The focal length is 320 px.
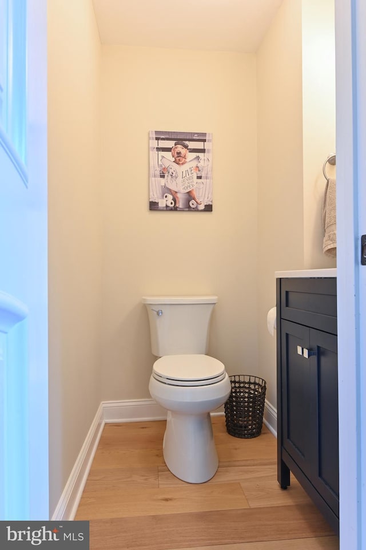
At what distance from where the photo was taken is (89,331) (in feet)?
5.41

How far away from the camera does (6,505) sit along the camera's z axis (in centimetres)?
38

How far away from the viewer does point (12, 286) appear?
39 cm

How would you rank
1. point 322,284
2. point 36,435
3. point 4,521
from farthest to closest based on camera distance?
1. point 322,284
2. point 36,435
3. point 4,521

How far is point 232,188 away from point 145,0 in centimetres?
115

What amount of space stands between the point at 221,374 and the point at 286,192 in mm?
1030

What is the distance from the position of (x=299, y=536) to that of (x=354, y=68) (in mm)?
1409

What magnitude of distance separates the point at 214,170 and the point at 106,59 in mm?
1003

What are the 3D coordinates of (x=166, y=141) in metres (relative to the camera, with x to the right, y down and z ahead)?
(-0.11, -0.89, 2.11)

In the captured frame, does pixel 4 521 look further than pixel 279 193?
No

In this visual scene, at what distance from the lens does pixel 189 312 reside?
6.31 ft

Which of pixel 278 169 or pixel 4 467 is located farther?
pixel 278 169

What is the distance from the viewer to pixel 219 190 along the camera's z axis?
2.17 meters

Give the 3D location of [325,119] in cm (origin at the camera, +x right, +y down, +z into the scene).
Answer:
(70, -77, 156)

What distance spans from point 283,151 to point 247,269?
78 cm

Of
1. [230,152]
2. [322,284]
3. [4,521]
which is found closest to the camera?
[4,521]

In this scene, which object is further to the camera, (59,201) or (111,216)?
(111,216)

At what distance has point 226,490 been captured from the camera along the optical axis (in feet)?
4.49

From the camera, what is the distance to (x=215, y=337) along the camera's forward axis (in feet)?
7.06

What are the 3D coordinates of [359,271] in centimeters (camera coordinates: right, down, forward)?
(33, -1, 60)

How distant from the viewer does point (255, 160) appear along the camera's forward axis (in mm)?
2199

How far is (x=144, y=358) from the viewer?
2.10m

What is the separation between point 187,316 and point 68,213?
3.14 ft
